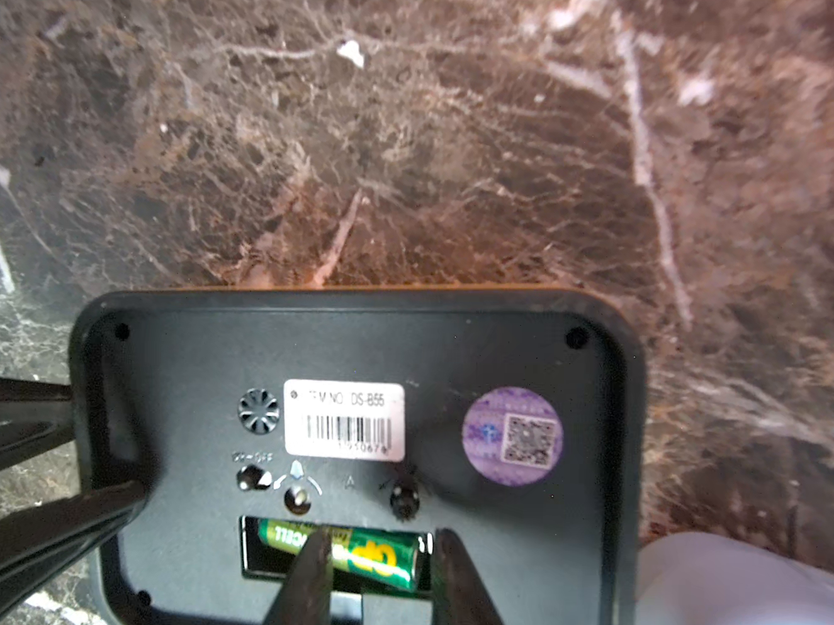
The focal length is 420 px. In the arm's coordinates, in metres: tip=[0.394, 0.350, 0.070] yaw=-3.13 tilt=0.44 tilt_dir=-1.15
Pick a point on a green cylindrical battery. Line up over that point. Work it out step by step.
Green cylindrical battery: at (367, 558)
Going straight down, the gripper lands at: (390, 514)
Offset right in the picture ≈ -0.006 m
Offset up in the picture ≈ -0.012 m
Picture right, in the arm's axes = (cos(yaw), sin(yaw)) = (cos(-3.13), sin(-3.13)) = (-1.000, -0.012)
Picture up, in the arm's axes = (-sin(yaw), cos(yaw)) = (0.012, -1.000)
Move = offset right × picture right + offset up × picture up = -0.006 × (-1.000, -0.012) + (-0.012) × (0.012, -1.000) = (0.006, 0.012) m
Target = tip + move = (0.394, 0.350) + (0.006, 0.012) = (0.400, 0.362) m
Length of the move = √(0.006² + 0.012²) = 0.013 m
Lined up to begin with (within 0.02 m)? 0.013 < 0.02, so yes
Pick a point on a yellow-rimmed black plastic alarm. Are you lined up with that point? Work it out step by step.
Yellow-rimmed black plastic alarm: at (497, 353)
Going straight down, the gripper lands at: (390, 514)
Offset right in the picture ≈ 0.025 m
Offset up in the picture ≈ 0.041 m
Picture right, in the arm's axes = (cos(yaw), sin(yaw)) = (cos(-3.13), sin(-3.13)) = (-1.000, -0.012)
Picture up, in the arm's axes = (-sin(yaw), cos(yaw)) = (0.012, -1.000)
Move = offset right × picture right + offset up × picture up = 0.025 × (-1.000, -0.012) + 0.041 × (0.012, -1.000) = (-0.025, -0.041) m
Target = tip + move = (0.394, 0.350) + (-0.025, -0.041) = (0.369, 0.309) m
Length of the move = √((-0.025)² + (-0.041)²) = 0.048 m
Lined up (within 0.02 m)? 0.048 ≥ 0.02, so no
